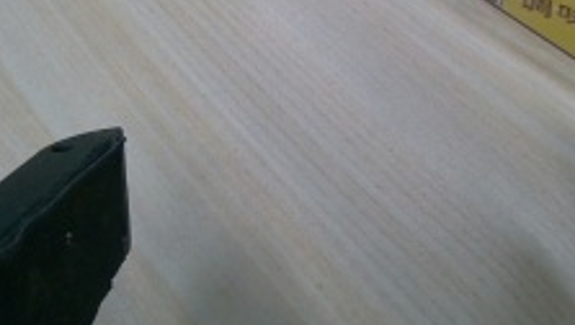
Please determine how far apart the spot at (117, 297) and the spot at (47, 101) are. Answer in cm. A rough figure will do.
5 cm
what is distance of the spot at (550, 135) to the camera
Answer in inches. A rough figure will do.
5 in
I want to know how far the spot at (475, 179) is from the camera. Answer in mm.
120 mm
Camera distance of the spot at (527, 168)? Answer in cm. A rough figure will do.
12 cm
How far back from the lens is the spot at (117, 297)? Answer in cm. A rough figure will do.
12 cm
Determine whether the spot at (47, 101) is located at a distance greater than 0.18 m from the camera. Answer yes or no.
no
